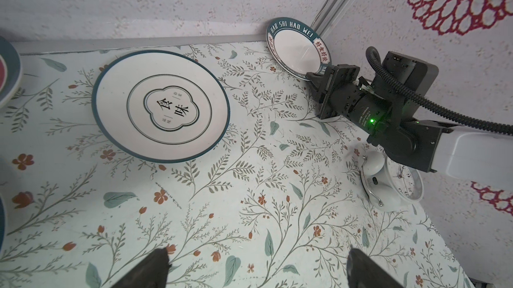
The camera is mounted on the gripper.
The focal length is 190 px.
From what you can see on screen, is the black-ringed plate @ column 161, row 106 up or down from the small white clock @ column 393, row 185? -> up
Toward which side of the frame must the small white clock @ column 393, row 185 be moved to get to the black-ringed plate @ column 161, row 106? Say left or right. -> left
